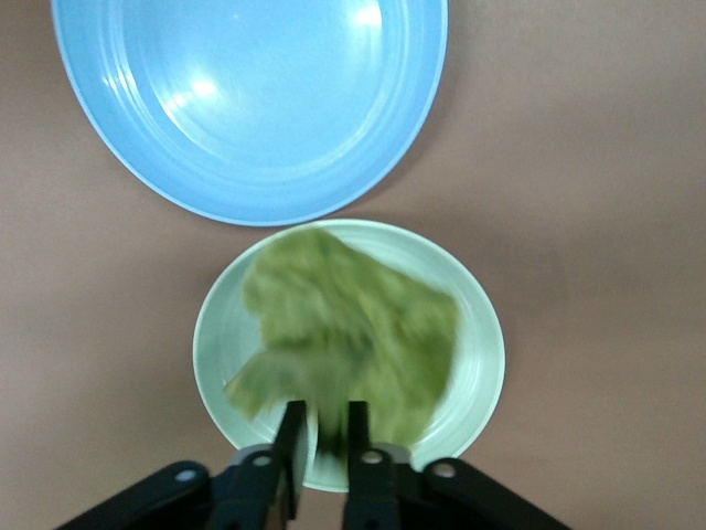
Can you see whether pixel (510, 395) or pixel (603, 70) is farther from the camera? pixel (510, 395)
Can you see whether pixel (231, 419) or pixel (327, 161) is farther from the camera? pixel (231, 419)
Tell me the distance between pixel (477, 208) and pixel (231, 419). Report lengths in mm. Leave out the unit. 214
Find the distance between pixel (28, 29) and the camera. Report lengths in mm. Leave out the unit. 242
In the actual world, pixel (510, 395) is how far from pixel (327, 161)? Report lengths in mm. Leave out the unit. 206
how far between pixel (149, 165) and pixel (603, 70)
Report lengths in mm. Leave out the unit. 262
